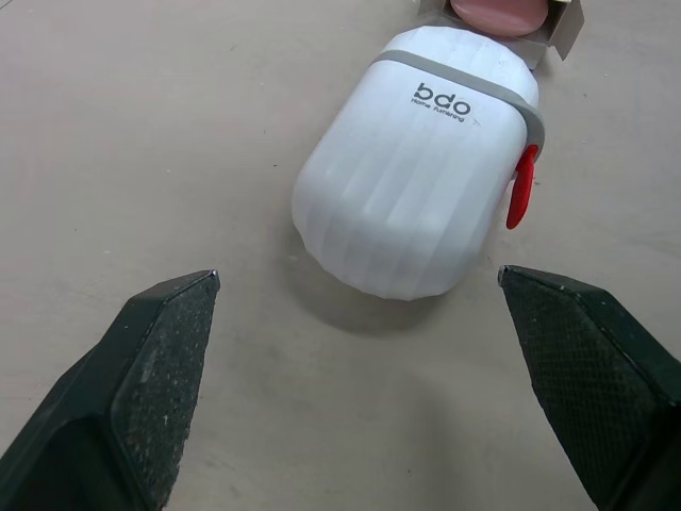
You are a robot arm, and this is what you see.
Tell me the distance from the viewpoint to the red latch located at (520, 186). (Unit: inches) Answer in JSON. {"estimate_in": 5.8}
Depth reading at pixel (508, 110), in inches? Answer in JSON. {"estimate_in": 5.5}
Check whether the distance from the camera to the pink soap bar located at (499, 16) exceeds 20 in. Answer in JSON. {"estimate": false}
